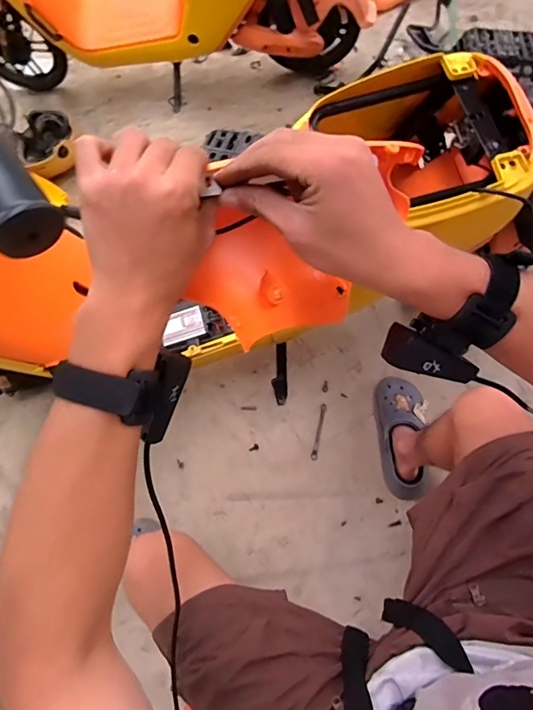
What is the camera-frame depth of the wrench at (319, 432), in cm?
106.6
